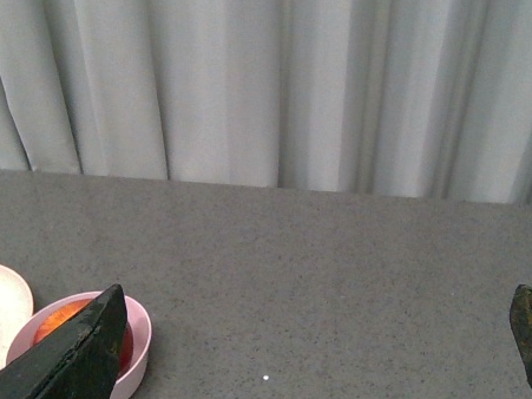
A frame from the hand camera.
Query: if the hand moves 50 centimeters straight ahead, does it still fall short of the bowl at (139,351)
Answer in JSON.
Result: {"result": false}
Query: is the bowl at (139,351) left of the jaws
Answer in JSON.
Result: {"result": true}
